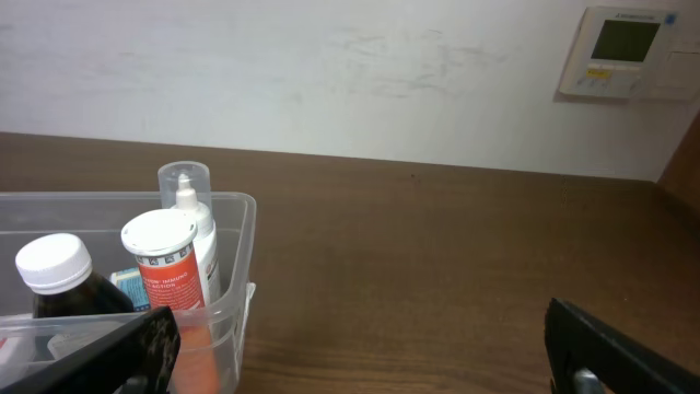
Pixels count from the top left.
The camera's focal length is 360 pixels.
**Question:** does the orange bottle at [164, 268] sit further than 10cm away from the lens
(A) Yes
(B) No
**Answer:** (A)

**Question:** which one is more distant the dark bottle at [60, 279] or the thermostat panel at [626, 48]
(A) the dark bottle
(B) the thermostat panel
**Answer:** (B)

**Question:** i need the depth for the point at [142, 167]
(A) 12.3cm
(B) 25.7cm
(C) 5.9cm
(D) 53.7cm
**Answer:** (D)

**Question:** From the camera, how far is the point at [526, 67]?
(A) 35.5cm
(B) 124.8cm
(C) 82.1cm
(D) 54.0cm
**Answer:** (D)

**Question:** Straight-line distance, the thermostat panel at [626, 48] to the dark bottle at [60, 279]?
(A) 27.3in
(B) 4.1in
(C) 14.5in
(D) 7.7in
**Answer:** (A)

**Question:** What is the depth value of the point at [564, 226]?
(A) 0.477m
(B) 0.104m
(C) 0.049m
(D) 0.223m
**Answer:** (A)

